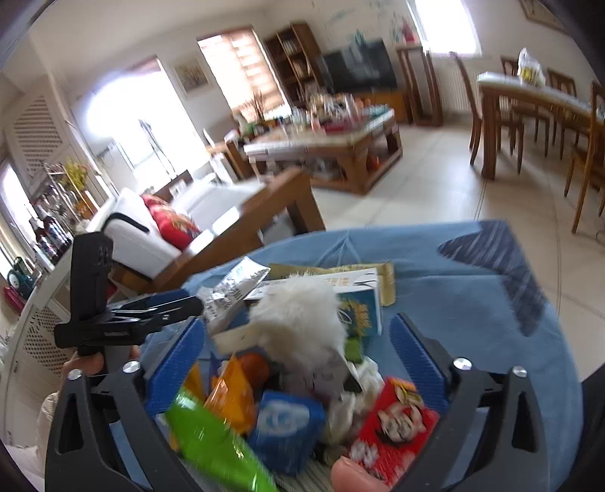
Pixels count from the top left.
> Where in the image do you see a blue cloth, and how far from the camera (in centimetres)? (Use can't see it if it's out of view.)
453,273, 19.9 centimetres
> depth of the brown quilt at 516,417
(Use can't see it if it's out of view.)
can't see it
